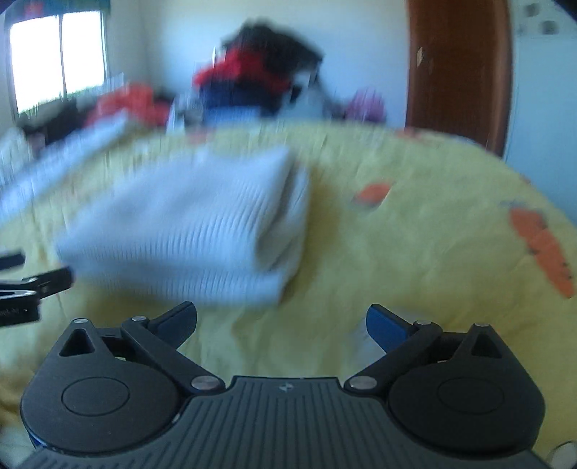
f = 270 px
- Find the distance between the surface at (304, 375) and the camera. No need to be exact. Reply in plain English.
- In this image, the depth of the surface at (304, 375) is roughly 15 centimetres.
- i need the depth for the surface at (476, 213)
No need to be exact. Reply in plain English.
- The distance from the camera to the surface at (476, 213) comes out to 29 centimetres.
- Depth estimate for the surface at (473, 47), please. No need to be exact. Reply in plain English.
- The distance between the lens and the surface at (473, 47) is 142 centimetres.
- How do the surface at (346, 128) and the surface at (370, 293) compare, which is closer to the camera? Reply in plain English.
- Between the surface at (346, 128) and the surface at (370, 293), the lens is nearest to the surface at (370, 293).
- Estimate, in the real 3D scene, the distance from the surface at (476, 213) to the surface at (304, 375). No need to be exact. Reply in plain English.
- The straight-line distance between the surface at (476, 213) and the surface at (304, 375) is 30 centimetres.
- What's the camera's distance to the surface at (127, 137)? No need to be exact. Reply in plain English.
- In this image, the depth of the surface at (127, 137) is roughly 71 centimetres.
- How long would a straight line from the surface at (127, 137) to the surface at (473, 47) be? No need to be exact. Reply in plain English.
- Measured in 3D, the distance from the surface at (127, 137) to the surface at (473, 47) is 262 centimetres.
